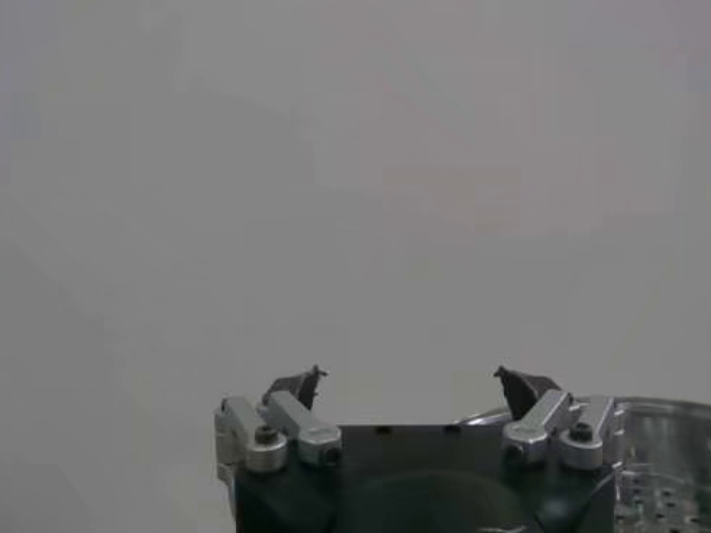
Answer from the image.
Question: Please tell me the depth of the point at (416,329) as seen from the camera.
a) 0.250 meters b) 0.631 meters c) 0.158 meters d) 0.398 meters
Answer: b) 0.631 meters

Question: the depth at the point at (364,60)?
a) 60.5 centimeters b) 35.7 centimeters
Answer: a) 60.5 centimeters

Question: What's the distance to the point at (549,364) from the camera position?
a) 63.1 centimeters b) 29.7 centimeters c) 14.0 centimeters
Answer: a) 63.1 centimeters

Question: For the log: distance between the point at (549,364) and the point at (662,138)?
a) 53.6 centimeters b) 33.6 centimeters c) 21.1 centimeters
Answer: b) 33.6 centimeters

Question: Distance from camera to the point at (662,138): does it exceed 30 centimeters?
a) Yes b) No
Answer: a) Yes

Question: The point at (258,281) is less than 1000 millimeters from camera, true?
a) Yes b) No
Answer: a) Yes

